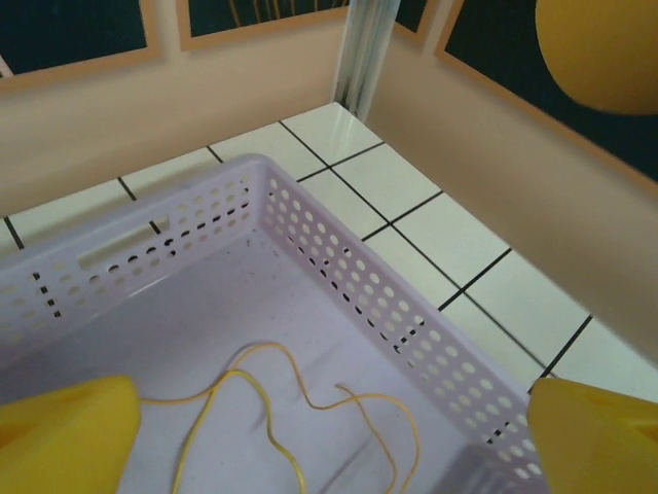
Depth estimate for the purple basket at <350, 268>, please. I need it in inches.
12.5 inches
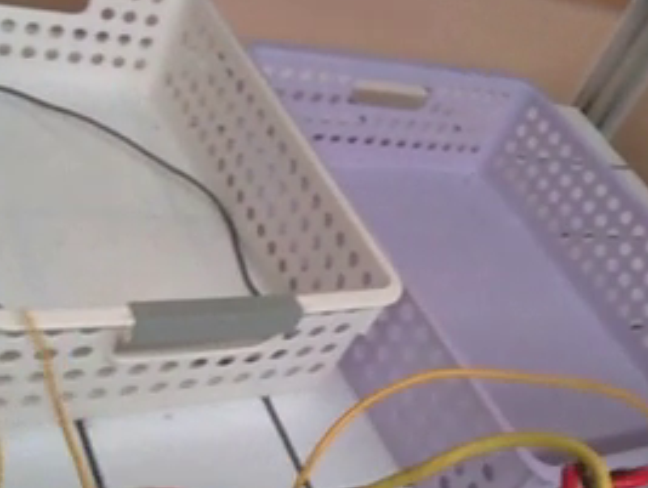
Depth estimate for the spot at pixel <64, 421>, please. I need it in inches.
16.5 inches
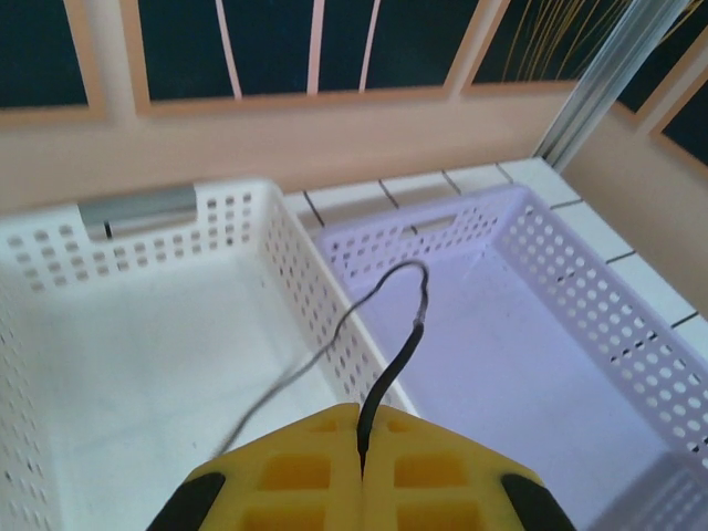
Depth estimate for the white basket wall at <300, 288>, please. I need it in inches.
14.1 inches
